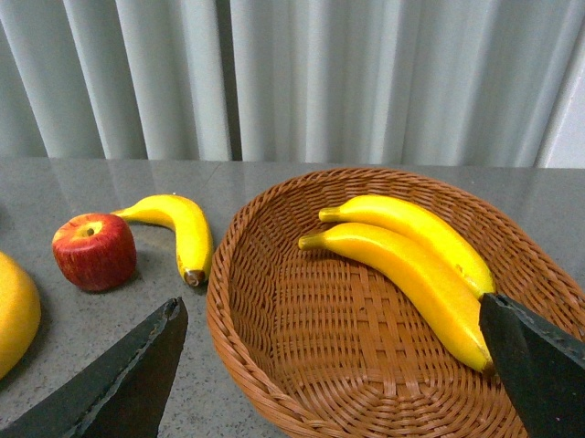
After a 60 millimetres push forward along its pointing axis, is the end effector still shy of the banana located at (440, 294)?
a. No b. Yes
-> b
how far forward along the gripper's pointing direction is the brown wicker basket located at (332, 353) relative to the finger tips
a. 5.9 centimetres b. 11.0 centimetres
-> b
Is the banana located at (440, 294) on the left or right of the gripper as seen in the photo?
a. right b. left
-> a
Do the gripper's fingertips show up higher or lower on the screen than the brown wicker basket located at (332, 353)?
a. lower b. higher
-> b
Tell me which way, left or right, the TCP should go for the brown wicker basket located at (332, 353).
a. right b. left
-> a
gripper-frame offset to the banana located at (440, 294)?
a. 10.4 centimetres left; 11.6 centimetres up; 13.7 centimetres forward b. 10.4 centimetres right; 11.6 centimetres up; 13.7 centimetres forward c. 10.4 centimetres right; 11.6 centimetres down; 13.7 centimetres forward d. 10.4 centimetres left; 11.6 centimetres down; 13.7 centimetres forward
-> c
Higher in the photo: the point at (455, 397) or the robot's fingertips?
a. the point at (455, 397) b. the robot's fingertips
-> b
